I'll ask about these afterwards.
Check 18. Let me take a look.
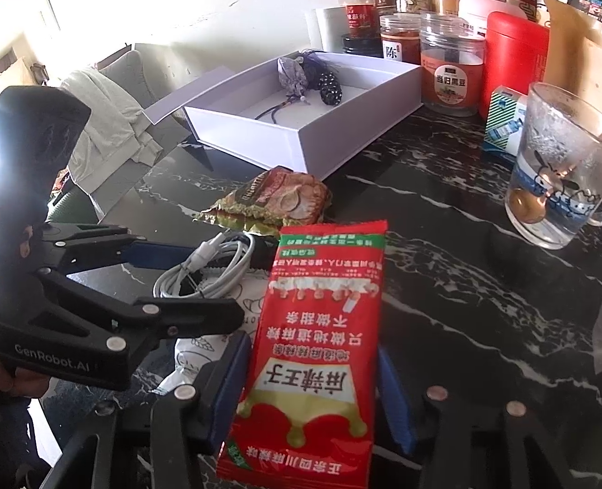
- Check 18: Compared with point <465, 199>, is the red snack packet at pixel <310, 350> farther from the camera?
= No.
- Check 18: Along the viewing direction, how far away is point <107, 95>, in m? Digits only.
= 0.709
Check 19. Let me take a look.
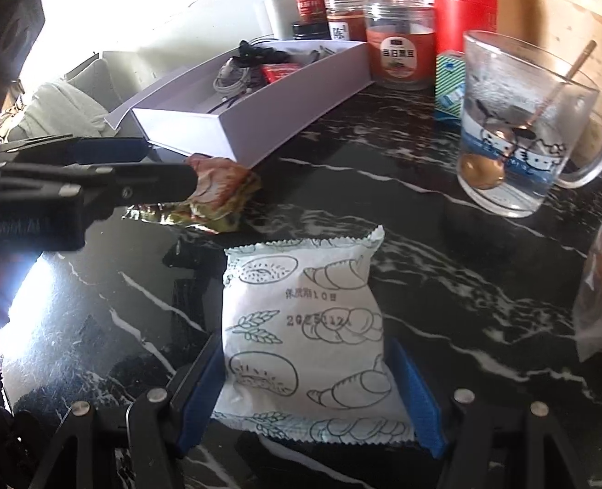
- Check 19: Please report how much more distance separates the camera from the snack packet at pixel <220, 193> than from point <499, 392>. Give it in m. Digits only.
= 0.063
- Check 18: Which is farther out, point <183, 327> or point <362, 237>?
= point <362, 237>
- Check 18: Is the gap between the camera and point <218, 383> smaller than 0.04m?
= No.
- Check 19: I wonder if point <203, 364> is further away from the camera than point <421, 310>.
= No.
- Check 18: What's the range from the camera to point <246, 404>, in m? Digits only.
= 0.096
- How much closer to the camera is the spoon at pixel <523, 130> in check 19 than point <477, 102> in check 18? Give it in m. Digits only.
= 0.174
